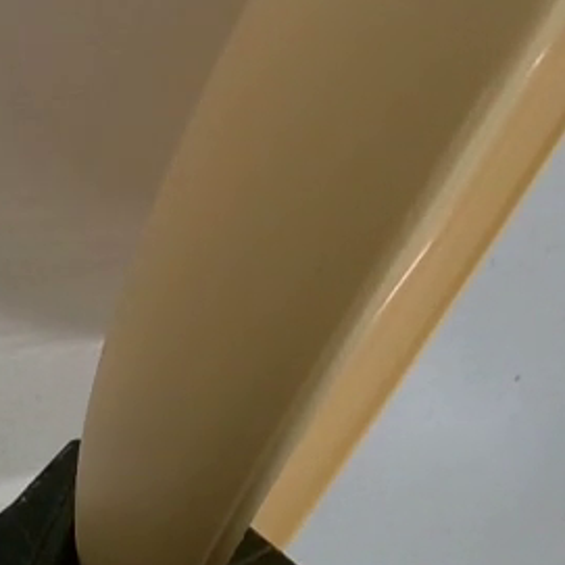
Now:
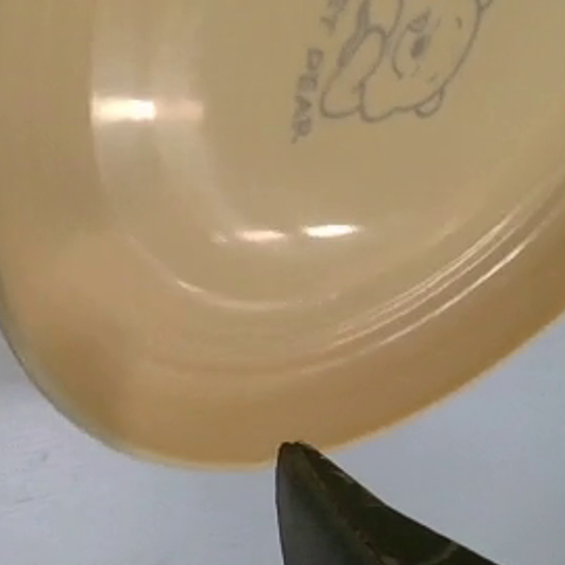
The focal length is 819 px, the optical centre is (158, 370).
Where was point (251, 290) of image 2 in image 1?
hidden
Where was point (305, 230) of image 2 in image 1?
hidden
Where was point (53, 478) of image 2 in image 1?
hidden
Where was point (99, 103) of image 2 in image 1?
moved
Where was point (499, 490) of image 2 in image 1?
[470, 499]
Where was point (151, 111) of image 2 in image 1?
moved
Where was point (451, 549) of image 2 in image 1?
on the gripper
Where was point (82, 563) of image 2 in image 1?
out of view
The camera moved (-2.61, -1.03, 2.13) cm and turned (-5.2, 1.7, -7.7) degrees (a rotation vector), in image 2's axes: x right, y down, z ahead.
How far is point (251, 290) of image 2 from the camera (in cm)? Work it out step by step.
Match in image 1: hidden, so can't triangulate
Depth: about 18.7 cm
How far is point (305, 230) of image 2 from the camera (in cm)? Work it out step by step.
Match in image 1: hidden, so can't triangulate
Depth: about 18.4 cm
